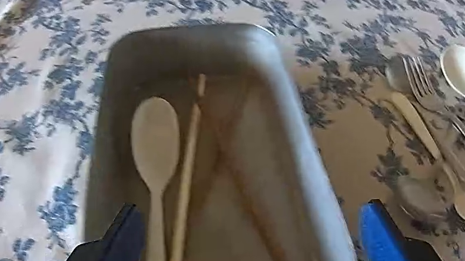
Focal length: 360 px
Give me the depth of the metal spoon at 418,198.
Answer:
23.3 cm
